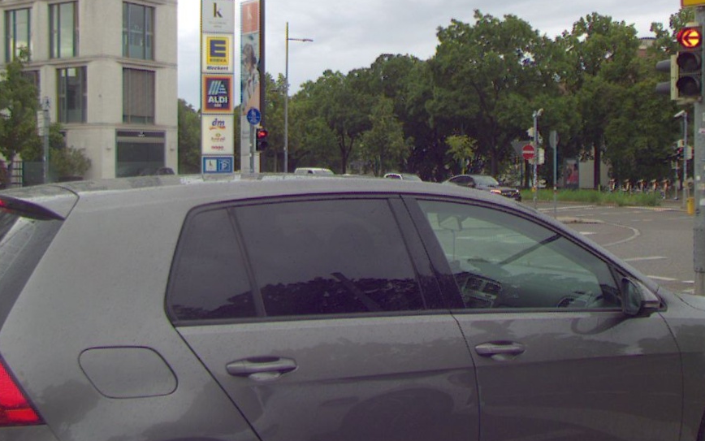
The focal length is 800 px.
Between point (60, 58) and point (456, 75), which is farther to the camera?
point (456, 75)

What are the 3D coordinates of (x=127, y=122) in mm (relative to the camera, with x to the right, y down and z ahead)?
(-14046, -5851, 48893)

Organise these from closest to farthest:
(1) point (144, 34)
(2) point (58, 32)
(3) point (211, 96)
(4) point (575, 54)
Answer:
(3) point (211, 96) → (1) point (144, 34) → (2) point (58, 32) → (4) point (575, 54)

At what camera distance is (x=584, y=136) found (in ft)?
215

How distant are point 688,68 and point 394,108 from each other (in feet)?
75.7

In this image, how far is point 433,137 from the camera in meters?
79.6

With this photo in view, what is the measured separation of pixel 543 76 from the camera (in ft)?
207

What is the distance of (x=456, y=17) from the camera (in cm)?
6295

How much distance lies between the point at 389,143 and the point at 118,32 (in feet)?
67.2

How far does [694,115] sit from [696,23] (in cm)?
680

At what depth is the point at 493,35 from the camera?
60.4 m

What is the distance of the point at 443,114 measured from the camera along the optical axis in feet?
244

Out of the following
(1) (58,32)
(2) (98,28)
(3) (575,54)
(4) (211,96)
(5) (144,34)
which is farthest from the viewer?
(3) (575,54)

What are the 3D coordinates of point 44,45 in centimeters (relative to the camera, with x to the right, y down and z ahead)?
(-1952, -1057, 4910)

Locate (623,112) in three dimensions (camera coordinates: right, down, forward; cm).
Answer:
(1934, -746, 5776)

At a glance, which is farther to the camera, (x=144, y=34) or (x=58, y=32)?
(x=58, y=32)

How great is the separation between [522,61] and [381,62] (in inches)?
578

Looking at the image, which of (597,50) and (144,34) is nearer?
(144,34)

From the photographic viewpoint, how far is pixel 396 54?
235 ft

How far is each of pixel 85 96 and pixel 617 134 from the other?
118ft

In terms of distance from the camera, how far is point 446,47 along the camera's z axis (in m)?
60.8

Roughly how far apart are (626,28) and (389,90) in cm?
2173

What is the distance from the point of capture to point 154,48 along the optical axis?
5057 cm
